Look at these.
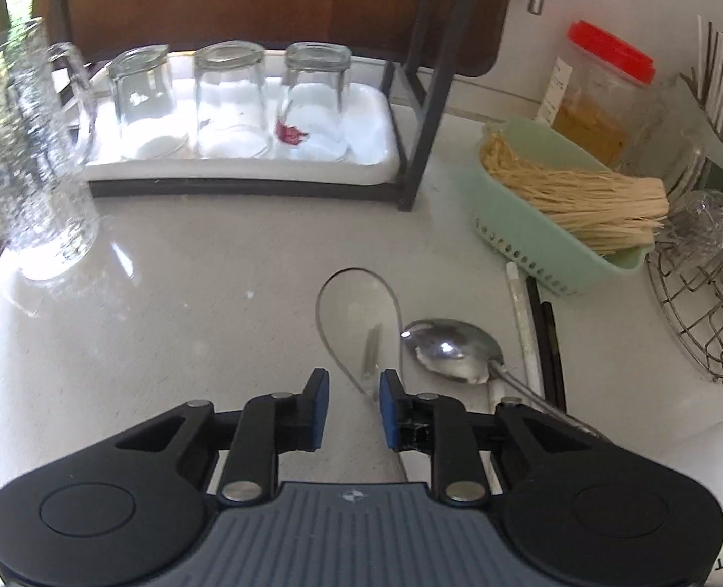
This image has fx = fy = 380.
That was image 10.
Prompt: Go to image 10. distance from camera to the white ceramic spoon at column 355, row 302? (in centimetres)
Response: 20.2

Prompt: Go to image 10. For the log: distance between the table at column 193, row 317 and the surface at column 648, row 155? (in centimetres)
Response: 44.2

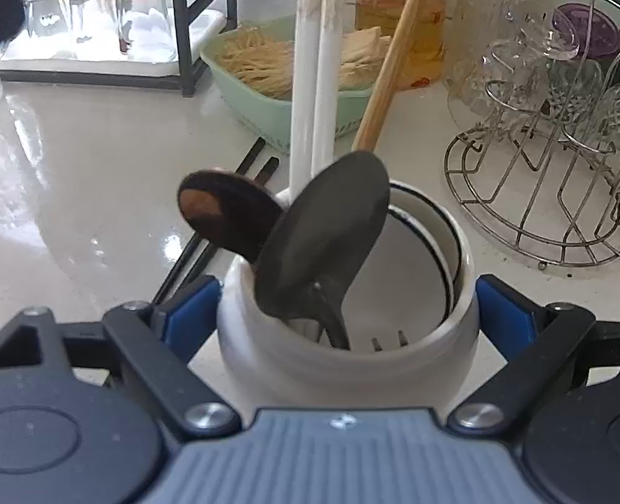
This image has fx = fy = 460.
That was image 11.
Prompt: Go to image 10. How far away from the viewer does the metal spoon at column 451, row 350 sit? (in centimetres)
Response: 20.7

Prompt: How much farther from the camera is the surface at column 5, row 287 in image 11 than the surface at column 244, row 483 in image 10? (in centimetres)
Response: 19.7

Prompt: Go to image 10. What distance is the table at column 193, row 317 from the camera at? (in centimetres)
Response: 19.9

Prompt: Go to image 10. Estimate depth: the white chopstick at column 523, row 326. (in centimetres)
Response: 22.7

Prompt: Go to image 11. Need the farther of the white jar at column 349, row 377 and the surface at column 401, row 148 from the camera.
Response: surface at column 401, row 148

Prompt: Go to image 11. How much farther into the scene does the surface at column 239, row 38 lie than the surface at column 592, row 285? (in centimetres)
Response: 8.8

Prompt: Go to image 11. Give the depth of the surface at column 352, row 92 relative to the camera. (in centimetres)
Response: 30.0

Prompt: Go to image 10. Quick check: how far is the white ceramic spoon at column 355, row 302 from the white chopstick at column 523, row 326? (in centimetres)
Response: 11.0

